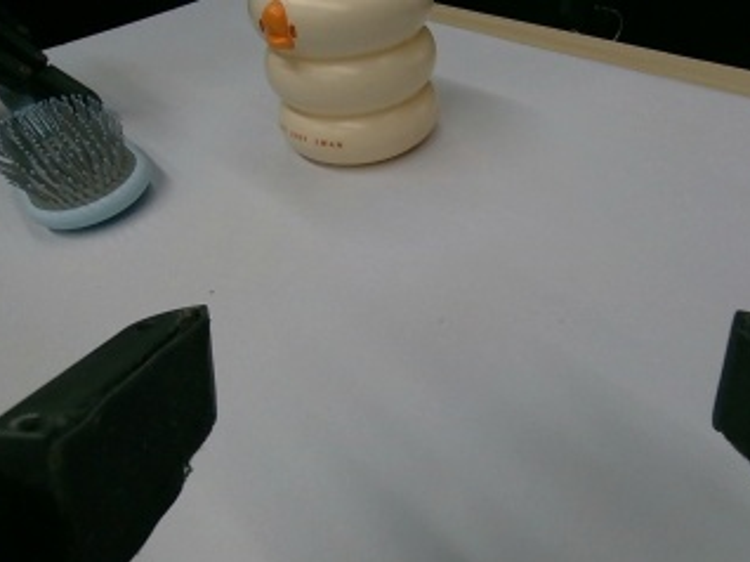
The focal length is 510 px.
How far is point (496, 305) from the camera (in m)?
0.23
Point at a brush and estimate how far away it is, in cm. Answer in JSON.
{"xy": [60, 149], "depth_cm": 29.1}
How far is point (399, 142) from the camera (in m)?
0.31
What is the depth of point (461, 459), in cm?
17.8
